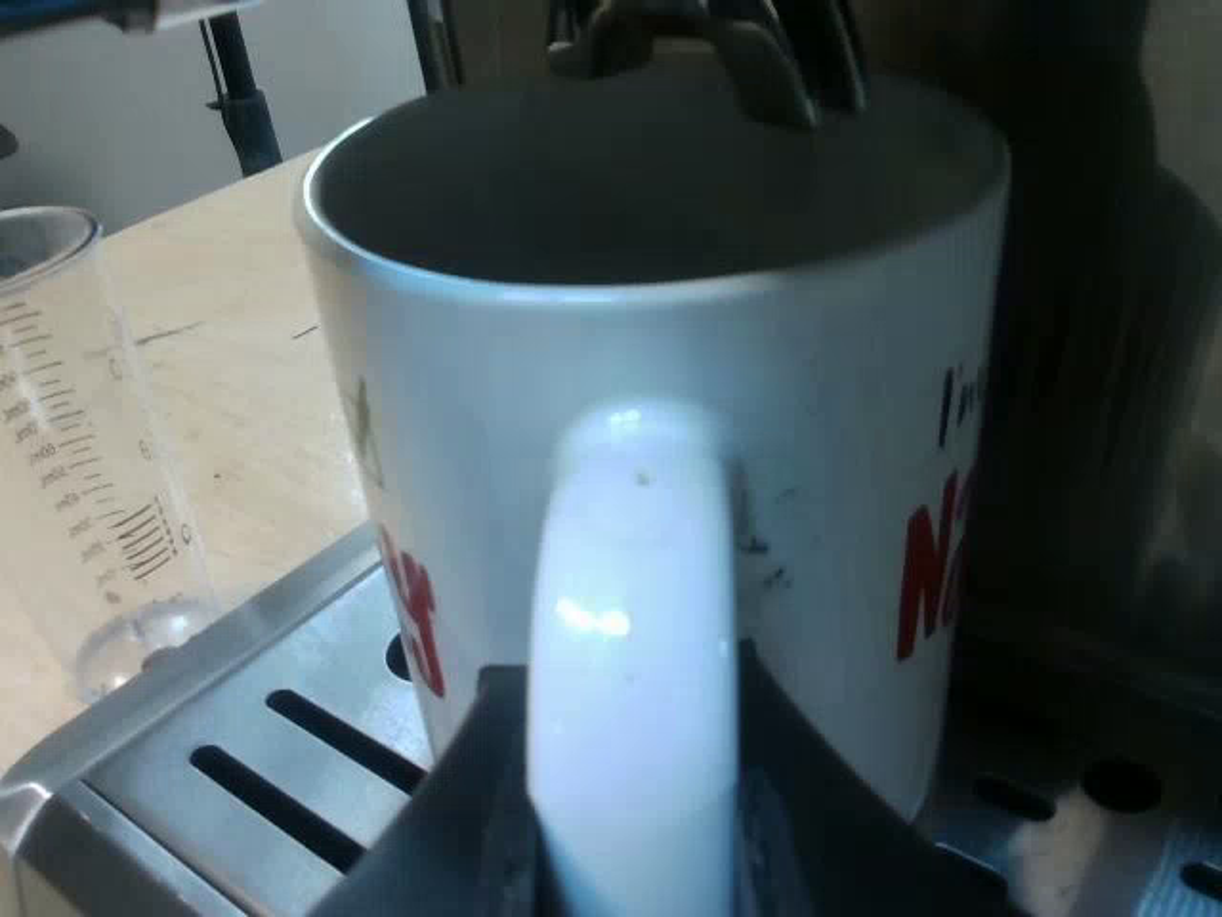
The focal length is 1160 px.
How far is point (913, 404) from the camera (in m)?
0.135
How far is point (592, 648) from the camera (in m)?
0.093
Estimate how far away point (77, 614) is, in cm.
28.4
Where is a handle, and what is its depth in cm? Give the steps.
Pixel: (632, 633)
Endpoints: (529, 661), (737, 661)
Apparent size = 737 - 529 = 208 px
Real size ≈ 1.7 cm
Distance from the camera = focal length · real size / apparent size = 1160 · 1.7 / 208 = 9.5 cm
